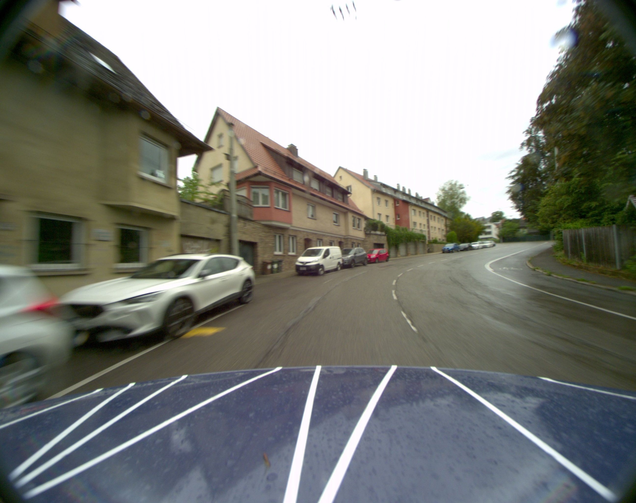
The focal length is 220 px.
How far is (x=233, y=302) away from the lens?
585 centimetres

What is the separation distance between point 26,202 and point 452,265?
21.4 metres

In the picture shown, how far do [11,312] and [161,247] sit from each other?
6.30 metres

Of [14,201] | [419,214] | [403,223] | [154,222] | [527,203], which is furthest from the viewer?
[419,214]

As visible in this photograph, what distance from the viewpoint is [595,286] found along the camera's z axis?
25.9 feet

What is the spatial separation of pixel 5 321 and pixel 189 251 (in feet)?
26.6

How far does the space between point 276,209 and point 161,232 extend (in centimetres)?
806

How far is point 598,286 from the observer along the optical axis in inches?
319

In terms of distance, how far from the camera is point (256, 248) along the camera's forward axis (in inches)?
574

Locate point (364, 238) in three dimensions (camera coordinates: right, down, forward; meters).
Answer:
(5.73, -1.96, 27.99)

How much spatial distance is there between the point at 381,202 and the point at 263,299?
35169 mm

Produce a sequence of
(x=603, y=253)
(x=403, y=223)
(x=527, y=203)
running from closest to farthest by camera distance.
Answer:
1. (x=603, y=253)
2. (x=527, y=203)
3. (x=403, y=223)

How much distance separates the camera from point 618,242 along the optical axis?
349 inches

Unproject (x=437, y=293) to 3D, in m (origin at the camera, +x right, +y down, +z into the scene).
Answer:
(4.37, 1.46, 8.28)

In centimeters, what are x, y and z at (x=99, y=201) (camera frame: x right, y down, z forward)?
(-611, -147, 620)

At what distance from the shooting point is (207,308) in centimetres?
486

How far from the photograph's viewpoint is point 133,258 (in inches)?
302

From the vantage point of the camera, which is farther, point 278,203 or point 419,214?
point 419,214

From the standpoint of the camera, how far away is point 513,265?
1551cm

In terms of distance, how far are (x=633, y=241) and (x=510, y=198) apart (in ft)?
87.3

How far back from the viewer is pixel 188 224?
9.57m

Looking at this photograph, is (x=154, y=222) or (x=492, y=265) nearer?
(x=154, y=222)

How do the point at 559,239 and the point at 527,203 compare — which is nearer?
the point at 559,239
